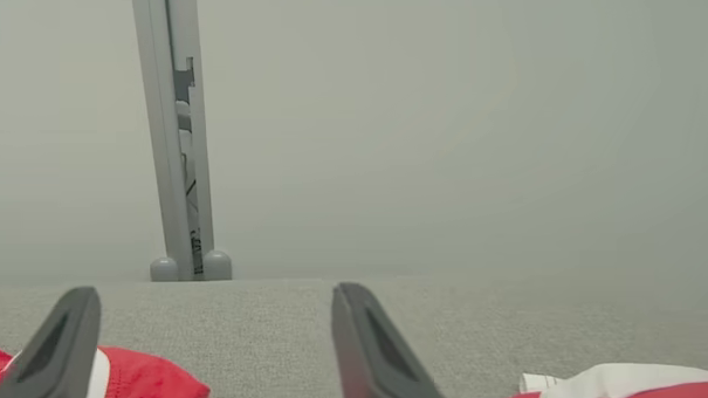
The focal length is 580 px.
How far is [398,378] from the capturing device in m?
0.08

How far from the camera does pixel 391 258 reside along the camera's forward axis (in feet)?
2.68

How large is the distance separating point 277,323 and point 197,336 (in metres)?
0.06

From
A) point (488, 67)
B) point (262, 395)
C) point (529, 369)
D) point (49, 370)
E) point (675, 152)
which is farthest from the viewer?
point (675, 152)

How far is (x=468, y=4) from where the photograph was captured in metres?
0.70

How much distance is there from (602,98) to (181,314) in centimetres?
57.7

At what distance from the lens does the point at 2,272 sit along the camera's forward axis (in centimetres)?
72.1

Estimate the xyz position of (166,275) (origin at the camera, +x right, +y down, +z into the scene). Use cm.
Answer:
(-25.6, 10.5, 76.4)

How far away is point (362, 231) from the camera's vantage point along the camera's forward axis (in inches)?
31.33

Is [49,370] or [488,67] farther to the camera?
[488,67]

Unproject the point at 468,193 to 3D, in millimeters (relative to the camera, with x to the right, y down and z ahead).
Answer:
(139, -5, 796)

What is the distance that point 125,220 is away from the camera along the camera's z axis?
728 mm

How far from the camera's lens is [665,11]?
0.74m

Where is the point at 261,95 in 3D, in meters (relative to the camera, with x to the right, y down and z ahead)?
(-0.112, -0.125, 0.705)

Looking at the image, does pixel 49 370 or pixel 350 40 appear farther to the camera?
pixel 350 40

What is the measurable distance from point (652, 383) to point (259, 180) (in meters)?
0.51

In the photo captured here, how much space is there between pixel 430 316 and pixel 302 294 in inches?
3.84

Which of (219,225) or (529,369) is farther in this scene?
(219,225)

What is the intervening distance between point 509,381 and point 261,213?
1.499 ft

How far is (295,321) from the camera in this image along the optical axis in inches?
16.44

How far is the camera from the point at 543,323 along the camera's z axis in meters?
0.45

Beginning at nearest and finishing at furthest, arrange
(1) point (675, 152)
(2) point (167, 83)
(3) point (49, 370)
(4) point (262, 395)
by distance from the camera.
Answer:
(3) point (49, 370), (4) point (262, 395), (2) point (167, 83), (1) point (675, 152)

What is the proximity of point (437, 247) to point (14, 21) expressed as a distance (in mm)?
600
